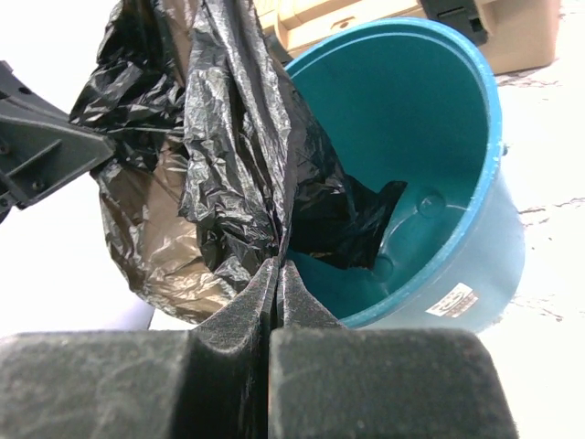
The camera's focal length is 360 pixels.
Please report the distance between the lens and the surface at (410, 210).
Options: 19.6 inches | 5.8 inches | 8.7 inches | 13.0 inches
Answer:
19.6 inches
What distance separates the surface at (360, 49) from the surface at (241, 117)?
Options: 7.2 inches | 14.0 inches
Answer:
7.2 inches
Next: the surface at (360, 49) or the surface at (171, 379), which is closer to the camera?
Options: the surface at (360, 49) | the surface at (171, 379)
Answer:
the surface at (171, 379)
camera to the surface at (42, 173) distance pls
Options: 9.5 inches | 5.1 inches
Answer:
9.5 inches
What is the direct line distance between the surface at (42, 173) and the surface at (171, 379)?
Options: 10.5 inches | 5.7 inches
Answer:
10.5 inches
